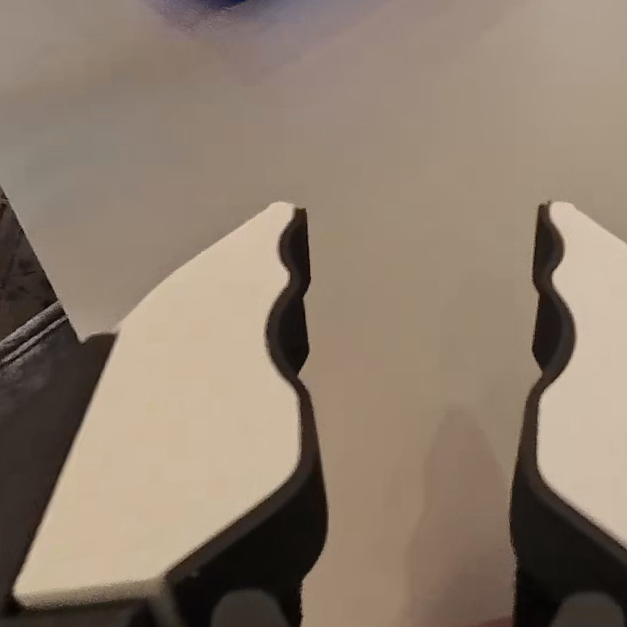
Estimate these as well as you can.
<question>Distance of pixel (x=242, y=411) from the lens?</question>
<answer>Its depth is about 3.3 in.</answer>
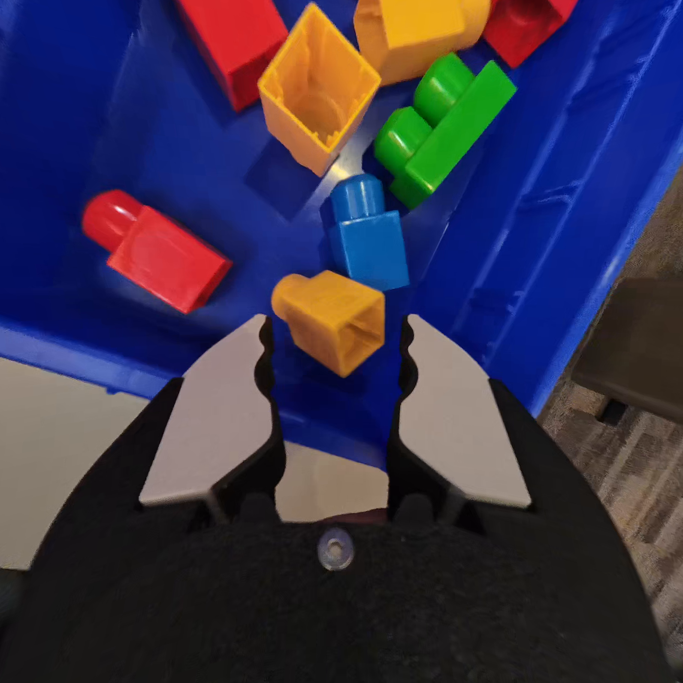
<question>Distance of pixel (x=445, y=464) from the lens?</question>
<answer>Its depth is about 2.6 in.</answer>
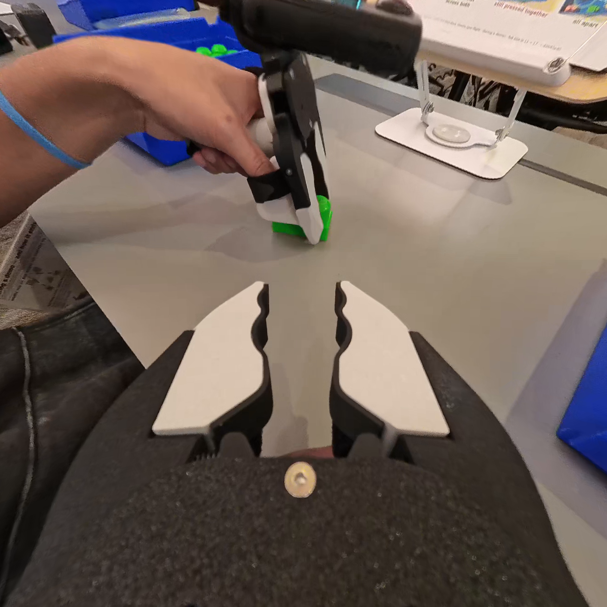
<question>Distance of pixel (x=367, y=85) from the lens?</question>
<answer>Its depth is about 23.5 in.</answer>
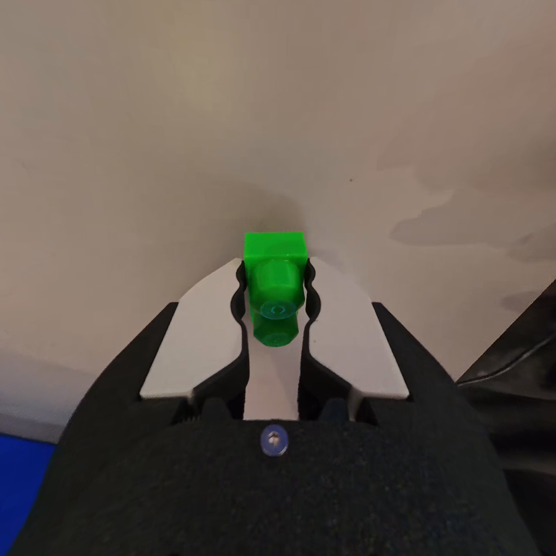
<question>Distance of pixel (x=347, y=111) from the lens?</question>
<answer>Its depth is about 5.2 in.</answer>
